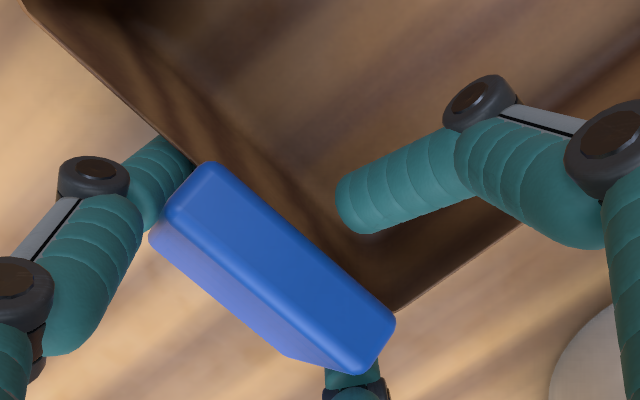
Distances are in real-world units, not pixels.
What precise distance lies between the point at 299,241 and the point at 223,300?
48 millimetres

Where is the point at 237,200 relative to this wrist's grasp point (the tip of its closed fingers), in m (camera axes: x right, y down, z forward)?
(-0.017, -0.001, -0.037)

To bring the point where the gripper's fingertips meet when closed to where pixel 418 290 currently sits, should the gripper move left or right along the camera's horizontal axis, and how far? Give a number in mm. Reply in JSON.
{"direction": "right", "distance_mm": 30}

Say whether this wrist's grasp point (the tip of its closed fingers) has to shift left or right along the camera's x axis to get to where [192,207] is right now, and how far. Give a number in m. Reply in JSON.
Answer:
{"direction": "left", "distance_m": 0.026}

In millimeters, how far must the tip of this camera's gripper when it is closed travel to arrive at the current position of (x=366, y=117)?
38

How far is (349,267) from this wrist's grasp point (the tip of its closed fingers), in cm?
2.9

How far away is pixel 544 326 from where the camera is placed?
233mm

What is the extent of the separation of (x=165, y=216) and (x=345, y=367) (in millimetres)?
53

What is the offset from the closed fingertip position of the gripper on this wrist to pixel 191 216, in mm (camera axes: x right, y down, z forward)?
(-26, 2, -41)

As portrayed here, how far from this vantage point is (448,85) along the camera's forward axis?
0.603ft

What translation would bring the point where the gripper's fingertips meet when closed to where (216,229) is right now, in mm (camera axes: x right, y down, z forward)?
(-21, 5, -39)

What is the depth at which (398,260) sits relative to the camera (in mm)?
189

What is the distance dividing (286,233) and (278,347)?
57 millimetres

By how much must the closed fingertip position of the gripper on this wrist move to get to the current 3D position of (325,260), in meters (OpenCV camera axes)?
(0.003, 0.013, -0.032)

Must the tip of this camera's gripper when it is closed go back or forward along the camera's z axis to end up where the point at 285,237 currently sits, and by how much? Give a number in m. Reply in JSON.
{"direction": "back", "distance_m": 0.035}

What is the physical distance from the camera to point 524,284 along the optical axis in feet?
0.733

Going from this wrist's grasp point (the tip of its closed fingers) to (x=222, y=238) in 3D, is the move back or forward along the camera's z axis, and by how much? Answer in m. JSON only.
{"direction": "back", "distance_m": 0.039}

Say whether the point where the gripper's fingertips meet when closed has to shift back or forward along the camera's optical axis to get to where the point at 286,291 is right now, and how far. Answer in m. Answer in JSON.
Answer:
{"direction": "back", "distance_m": 0.037}

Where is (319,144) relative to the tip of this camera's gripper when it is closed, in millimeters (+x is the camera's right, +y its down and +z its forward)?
(1, -19, 25)

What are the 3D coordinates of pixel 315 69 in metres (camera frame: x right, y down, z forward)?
(-0.001, -0.040, 0.181)
